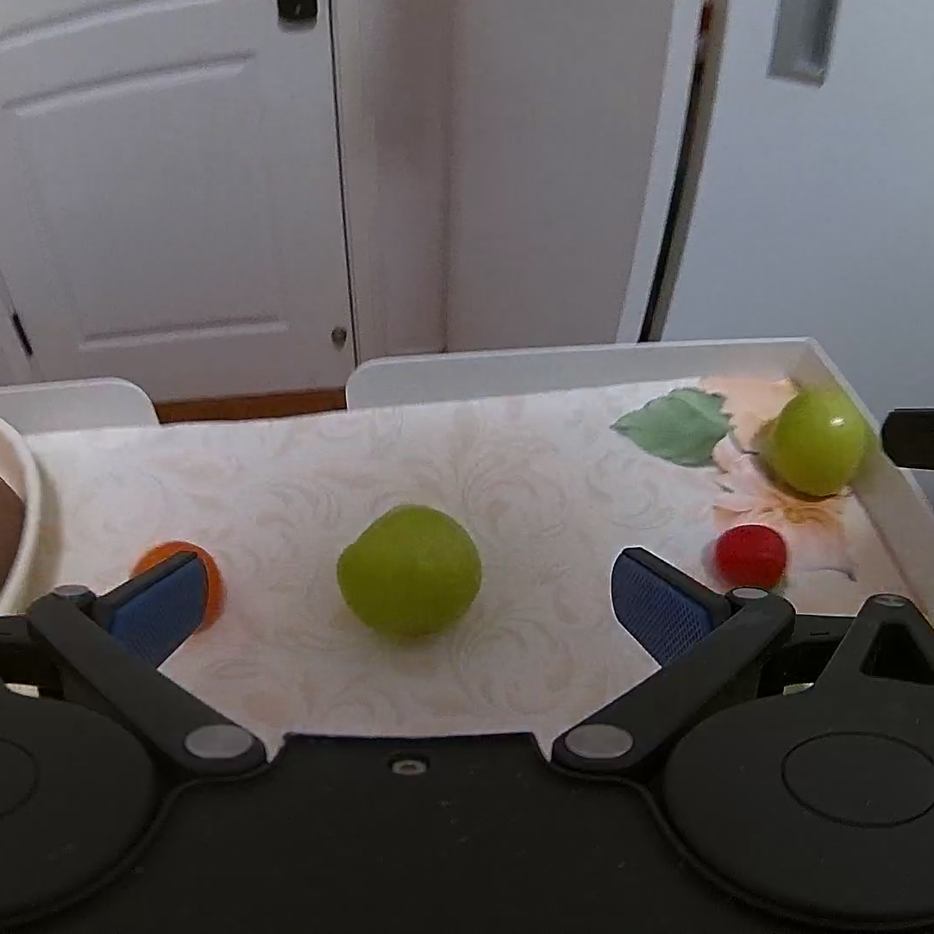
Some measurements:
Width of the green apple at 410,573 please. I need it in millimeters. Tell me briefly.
Something like 51 mm.
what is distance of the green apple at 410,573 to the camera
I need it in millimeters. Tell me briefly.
I'd estimate 222 mm.
